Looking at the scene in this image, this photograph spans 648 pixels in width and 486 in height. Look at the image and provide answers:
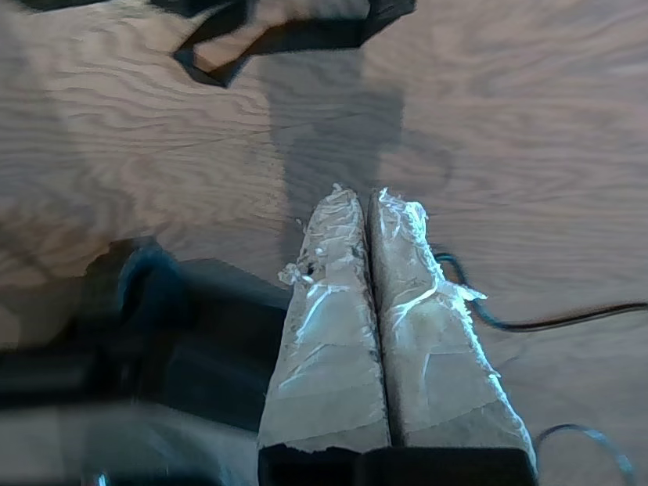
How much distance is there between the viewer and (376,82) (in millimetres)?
467

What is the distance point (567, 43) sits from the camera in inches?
16.96

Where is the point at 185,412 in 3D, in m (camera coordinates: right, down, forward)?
(-0.106, 0.129, 0.384)

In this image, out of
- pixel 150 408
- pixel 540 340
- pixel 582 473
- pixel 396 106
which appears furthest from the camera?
pixel 582 473

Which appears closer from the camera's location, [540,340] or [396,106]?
[396,106]

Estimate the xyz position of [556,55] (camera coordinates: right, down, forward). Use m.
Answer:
(0.202, -0.164, 0.438)

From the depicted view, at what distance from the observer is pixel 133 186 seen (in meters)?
0.560

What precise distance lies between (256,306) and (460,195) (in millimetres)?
266

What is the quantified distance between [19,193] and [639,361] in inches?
31.03

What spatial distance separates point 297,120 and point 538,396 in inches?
20.11

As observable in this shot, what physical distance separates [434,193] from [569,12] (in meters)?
0.201

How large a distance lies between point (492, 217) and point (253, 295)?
301mm

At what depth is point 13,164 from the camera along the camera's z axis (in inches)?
21.99

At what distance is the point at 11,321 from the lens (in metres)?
0.713

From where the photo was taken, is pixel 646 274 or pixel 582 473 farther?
pixel 582 473

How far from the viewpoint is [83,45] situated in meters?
0.473

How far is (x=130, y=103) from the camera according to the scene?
0.504 m

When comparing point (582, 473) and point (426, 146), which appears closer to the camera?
point (426, 146)

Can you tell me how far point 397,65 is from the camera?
0.456m

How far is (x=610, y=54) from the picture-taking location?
43.3 cm

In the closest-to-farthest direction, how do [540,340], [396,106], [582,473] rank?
[396,106]
[540,340]
[582,473]

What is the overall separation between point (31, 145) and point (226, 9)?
272 millimetres

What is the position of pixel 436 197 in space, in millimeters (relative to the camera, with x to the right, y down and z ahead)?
(118, -47, 532)
